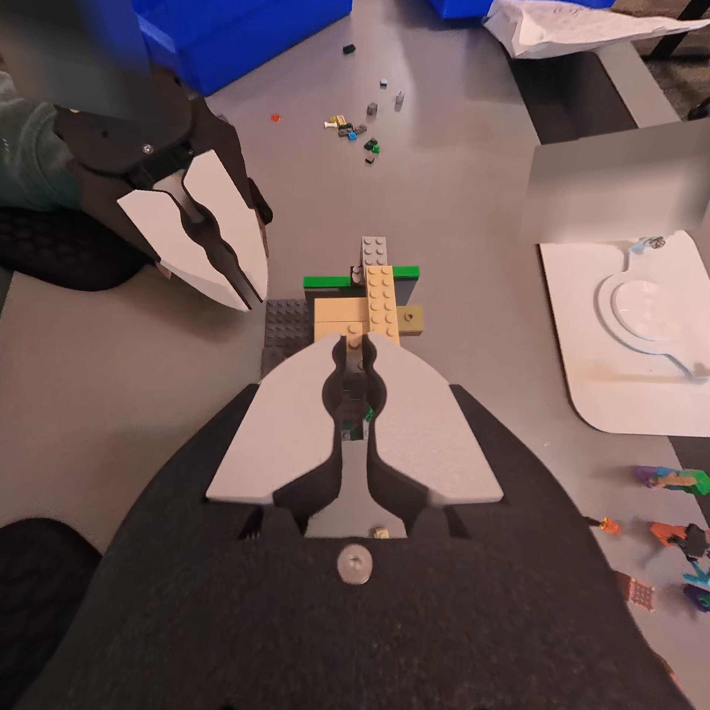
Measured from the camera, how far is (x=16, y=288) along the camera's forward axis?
26.9cm

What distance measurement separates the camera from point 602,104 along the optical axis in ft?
1.271

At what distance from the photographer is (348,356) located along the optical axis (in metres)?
0.171

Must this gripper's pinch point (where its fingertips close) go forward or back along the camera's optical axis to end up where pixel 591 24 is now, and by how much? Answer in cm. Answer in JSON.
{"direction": "forward", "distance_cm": 19.8}

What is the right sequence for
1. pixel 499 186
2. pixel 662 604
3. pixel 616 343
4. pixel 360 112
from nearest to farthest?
pixel 662 604, pixel 616 343, pixel 499 186, pixel 360 112

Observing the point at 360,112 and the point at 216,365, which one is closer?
the point at 216,365

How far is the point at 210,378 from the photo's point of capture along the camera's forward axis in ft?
0.824

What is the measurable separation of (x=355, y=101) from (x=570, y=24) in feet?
0.864

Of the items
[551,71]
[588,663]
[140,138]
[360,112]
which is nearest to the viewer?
[588,663]

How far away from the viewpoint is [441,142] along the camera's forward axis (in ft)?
1.160

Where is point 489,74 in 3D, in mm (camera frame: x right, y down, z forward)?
(180, -375, 399)

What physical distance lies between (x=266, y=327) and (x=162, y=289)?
4.20 inches

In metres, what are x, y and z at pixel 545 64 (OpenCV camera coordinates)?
(0.262, -0.399, 0.410)

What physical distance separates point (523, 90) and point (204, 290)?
0.484 m

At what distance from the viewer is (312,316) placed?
238 mm

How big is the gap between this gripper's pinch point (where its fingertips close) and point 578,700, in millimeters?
122

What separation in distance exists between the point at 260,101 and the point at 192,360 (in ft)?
1.090

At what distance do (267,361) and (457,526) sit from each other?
0.707 ft

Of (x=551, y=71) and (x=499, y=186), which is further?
(x=551, y=71)

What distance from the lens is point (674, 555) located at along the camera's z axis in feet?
0.730

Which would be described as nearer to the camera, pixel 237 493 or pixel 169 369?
pixel 237 493

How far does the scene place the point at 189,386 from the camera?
9.78 inches

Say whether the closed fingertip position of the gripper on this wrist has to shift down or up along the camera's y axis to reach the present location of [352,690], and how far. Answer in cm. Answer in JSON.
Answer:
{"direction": "down", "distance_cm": 5.1}

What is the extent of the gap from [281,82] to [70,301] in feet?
1.166

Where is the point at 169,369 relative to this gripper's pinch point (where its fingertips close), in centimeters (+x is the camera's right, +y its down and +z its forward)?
(-15.7, 2.1, 10.8)

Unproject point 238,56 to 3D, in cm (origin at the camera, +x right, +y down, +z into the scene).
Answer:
(-13.8, -35.5, 35.5)

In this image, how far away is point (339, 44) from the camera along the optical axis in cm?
40.7
